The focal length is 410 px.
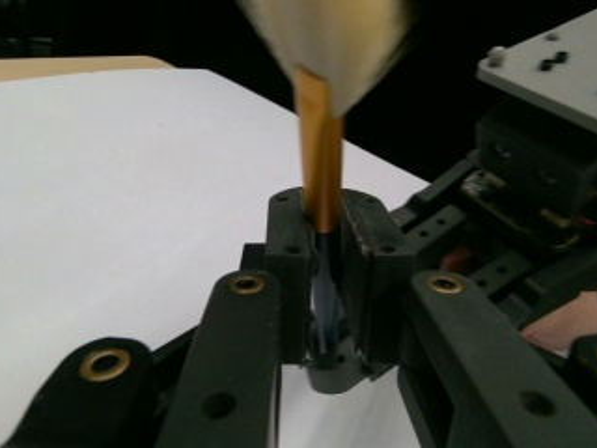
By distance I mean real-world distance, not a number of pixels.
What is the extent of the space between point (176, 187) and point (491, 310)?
0.27 metres

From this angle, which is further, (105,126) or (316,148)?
(105,126)

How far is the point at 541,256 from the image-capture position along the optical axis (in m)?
0.15

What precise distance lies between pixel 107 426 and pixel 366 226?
6.2 centimetres

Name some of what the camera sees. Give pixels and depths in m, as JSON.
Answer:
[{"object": "gold-and-dark-handled makeup brush", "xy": [321, 176], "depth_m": 0.091}]

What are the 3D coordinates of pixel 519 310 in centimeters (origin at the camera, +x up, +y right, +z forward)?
(-3.1, 7.8, 14.4)

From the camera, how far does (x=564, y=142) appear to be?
5.53 inches

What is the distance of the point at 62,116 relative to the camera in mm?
325

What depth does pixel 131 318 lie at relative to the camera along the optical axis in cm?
19.7

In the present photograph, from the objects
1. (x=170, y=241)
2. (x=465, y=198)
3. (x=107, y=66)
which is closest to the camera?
(x=465, y=198)

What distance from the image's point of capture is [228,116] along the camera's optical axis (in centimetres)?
44.7

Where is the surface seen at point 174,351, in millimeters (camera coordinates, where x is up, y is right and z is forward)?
(-22, -22, 71)

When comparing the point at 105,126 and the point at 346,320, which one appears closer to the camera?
the point at 346,320

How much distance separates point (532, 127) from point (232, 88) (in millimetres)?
441

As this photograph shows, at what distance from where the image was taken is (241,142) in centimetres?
40.5

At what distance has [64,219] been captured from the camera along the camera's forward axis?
0.23 meters

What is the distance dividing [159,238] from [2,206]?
3.41 inches

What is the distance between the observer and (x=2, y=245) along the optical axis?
0.672ft
